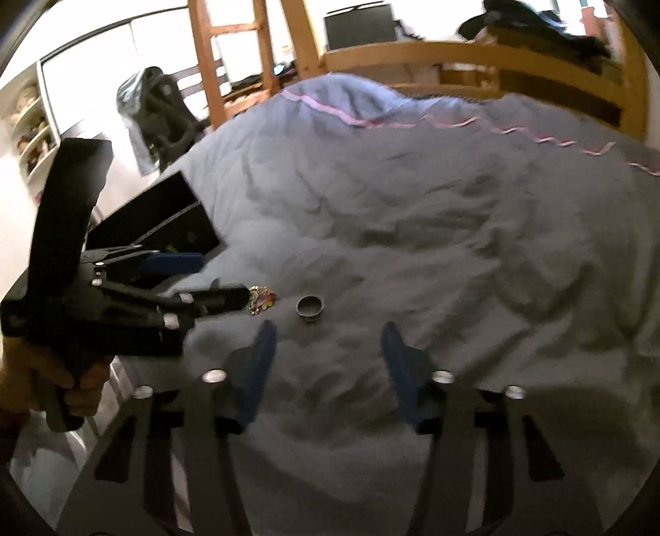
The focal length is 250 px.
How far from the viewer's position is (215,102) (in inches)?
21.52

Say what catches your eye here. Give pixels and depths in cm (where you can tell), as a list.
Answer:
- box (165, 223): 22.4 cm
- trinket (261, 298): 19.8 cm
- ring (310, 307)
- office chair (161, 111): 96.4 cm

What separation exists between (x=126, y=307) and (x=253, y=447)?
3.95 inches

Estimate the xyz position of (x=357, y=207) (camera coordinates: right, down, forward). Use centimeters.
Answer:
(2.6, -5.7, 24.0)

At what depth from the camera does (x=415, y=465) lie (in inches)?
3.62

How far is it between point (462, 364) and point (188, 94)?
266.9 cm

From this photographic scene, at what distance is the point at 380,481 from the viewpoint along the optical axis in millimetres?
90

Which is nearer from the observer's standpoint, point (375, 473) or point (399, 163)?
point (375, 473)

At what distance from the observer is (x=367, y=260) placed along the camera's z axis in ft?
0.647

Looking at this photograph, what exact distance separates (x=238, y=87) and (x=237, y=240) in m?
1.879

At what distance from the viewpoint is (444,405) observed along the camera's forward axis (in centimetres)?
6.4

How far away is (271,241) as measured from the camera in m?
0.248

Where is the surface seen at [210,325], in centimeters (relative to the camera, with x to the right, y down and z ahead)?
(-9.7, 4.8, 18.7)

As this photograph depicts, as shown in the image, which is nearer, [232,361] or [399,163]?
[232,361]

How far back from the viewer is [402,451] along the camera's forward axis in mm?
99

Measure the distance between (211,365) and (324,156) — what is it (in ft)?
0.970

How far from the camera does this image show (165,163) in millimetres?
1169

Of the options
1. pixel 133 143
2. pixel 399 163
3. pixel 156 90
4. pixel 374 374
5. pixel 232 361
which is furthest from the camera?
pixel 133 143
